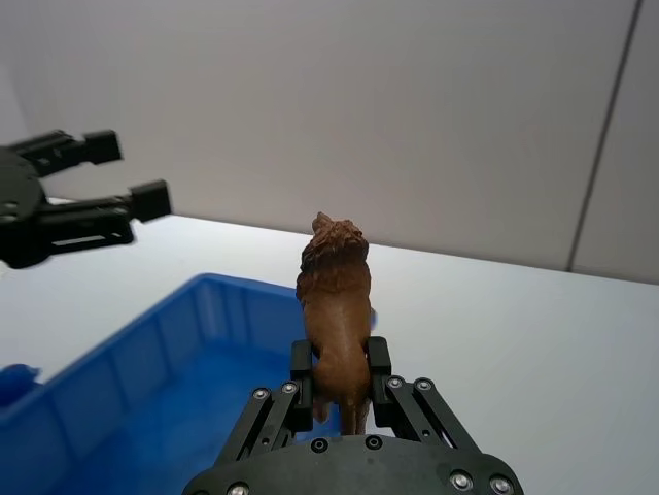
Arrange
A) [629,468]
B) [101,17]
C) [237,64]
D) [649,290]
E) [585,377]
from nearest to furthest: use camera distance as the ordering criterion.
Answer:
[629,468] < [585,377] < [649,290] < [237,64] < [101,17]

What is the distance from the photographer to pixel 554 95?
452 millimetres

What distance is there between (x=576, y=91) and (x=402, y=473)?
48.6 centimetres

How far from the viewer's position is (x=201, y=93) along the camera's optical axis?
0.62 metres

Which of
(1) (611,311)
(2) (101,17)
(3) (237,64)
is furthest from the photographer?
(2) (101,17)

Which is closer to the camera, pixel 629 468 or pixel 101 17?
pixel 629 468

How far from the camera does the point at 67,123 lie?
746 mm

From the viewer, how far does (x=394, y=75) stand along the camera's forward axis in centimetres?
50.7

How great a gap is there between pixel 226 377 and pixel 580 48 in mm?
488

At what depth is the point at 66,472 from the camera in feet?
0.89

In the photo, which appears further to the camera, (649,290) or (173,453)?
(649,290)

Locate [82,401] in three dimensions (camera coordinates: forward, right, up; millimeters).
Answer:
(277, -169, -106)

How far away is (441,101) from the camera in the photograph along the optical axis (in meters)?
0.50

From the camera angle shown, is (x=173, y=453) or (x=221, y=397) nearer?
(x=173, y=453)

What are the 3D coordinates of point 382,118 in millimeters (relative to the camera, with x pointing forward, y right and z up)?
(535, 72, 171)

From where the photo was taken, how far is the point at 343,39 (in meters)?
0.51

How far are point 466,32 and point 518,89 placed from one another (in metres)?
0.09

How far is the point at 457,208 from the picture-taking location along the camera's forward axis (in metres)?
0.55

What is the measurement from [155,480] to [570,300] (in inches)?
17.56

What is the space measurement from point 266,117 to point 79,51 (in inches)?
13.90

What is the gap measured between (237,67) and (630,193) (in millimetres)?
530

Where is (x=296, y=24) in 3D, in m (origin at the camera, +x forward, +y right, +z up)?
(0.525, -0.041, 0.292)

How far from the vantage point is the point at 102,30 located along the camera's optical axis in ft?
2.07
